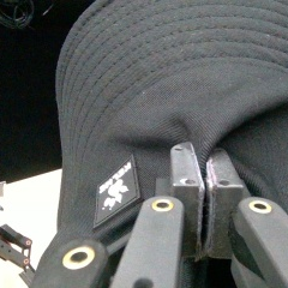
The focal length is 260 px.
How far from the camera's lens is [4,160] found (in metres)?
1.223

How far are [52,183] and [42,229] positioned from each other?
0.428ft

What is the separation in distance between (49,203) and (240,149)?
1.681 feet

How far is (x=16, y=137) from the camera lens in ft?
3.920

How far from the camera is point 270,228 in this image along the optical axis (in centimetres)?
5.9

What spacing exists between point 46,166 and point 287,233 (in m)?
1.383

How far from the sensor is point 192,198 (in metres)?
0.077

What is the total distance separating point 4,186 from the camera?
593 mm

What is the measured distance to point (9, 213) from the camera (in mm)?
527

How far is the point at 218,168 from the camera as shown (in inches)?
3.35

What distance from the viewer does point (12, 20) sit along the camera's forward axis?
3.236 feet

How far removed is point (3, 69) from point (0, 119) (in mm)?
209

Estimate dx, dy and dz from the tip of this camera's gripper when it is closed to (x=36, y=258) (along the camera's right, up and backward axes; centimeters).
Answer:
(-19.3, -18.0, -32.9)

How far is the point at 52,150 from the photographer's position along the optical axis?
51.58 inches

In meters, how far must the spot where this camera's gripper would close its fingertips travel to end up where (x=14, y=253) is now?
0.317

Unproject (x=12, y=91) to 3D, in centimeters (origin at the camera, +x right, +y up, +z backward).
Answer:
(-52.3, 21.0, -110.0)

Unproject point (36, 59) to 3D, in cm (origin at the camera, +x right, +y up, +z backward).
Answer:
(-42.4, 33.8, -108.4)

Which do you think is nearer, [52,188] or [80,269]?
[80,269]

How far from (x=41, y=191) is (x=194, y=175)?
55.6 centimetres

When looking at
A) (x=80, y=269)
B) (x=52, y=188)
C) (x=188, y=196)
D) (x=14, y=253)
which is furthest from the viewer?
(x=52, y=188)

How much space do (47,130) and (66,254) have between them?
4.159 ft

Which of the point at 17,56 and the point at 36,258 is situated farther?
the point at 17,56

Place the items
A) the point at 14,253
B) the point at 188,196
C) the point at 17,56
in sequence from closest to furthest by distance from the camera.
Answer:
the point at 188,196 → the point at 14,253 → the point at 17,56

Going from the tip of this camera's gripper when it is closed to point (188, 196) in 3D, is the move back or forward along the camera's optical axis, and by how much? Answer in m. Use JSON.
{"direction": "back", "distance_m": 0.034}

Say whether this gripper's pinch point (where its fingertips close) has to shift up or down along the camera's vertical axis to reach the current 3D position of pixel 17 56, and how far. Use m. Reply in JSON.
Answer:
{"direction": "up", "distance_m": 0.341}

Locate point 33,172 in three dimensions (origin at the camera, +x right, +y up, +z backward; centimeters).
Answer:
(-53.3, -13.7, -132.1)
